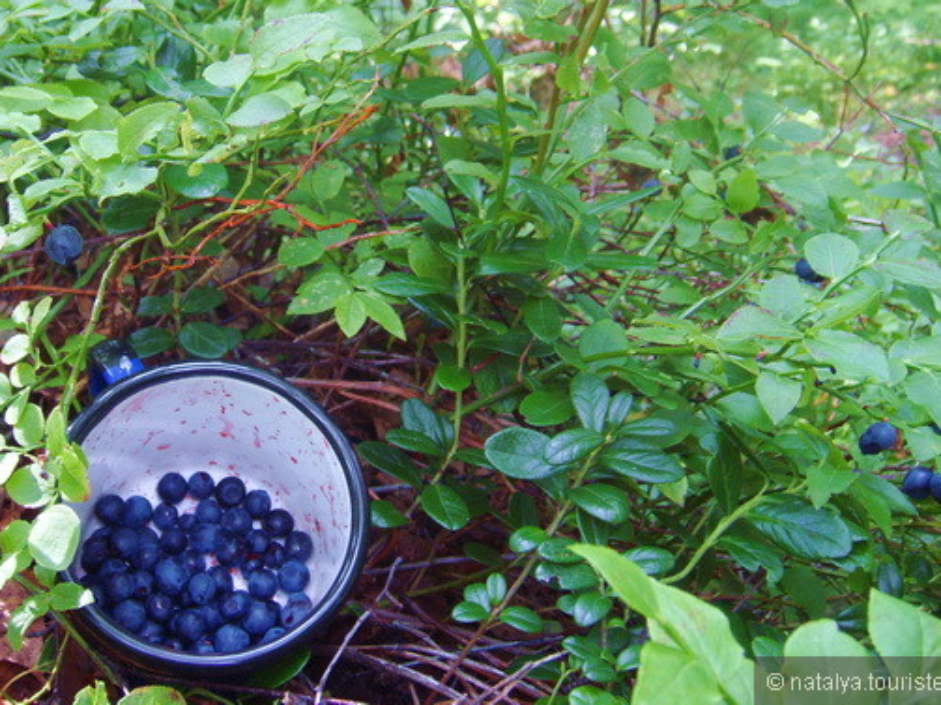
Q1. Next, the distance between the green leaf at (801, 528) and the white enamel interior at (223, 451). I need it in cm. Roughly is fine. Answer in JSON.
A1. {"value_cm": 18}

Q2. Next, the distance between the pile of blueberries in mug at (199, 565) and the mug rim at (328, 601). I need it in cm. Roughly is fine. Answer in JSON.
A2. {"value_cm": 7}

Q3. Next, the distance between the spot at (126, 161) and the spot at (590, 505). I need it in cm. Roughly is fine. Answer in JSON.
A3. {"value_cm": 15}

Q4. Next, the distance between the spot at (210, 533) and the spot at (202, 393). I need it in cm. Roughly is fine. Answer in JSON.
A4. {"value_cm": 5}

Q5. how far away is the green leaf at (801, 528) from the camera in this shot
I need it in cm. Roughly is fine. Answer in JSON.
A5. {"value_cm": 33}

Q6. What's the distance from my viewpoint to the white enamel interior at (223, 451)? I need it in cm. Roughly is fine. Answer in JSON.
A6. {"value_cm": 41}

